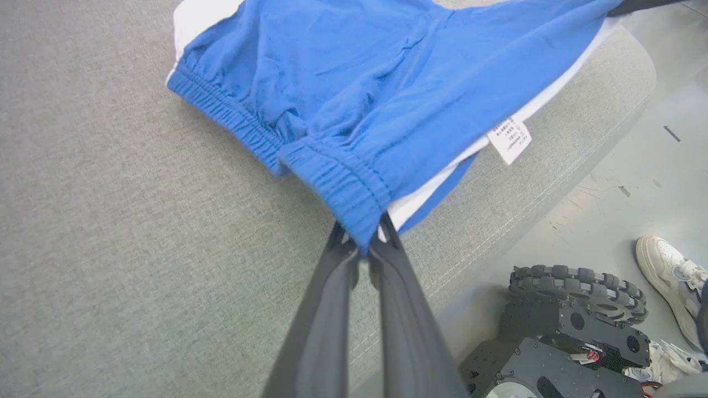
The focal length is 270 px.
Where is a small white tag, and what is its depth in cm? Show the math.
Position in the image: (510, 137)
Edges: (500, 123), (520, 152)
Apparent size = √((520 - 500)² + (152 - 123)²) = 35 px
Real size ≈ 1.8 cm
Depth = focal length · real size / apparent size = 270 · 1.8 / 35 = 13.9 cm
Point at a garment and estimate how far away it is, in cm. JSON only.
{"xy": [355, 104], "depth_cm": 16.7}
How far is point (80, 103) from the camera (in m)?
0.17
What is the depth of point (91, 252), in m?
0.14
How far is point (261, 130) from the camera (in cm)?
16.4
